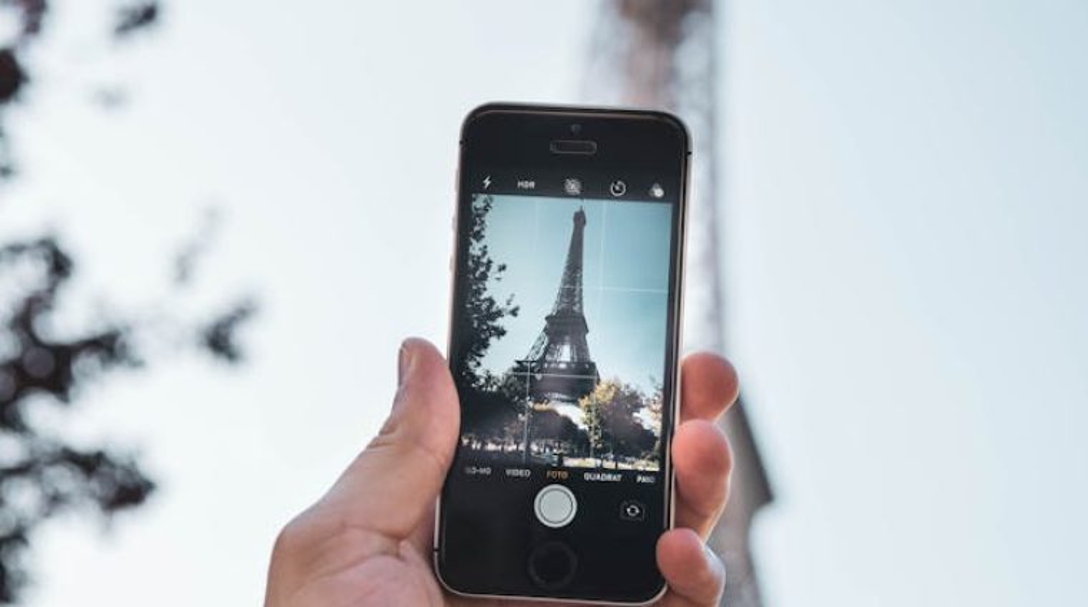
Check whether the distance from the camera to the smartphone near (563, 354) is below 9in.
No
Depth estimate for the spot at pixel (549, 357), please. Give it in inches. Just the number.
17.6
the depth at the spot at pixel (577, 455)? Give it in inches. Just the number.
17.6
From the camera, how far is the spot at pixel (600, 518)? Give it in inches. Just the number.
17.5
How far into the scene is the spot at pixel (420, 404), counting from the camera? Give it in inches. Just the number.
17.1
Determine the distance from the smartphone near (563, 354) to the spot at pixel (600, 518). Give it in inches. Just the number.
1.6
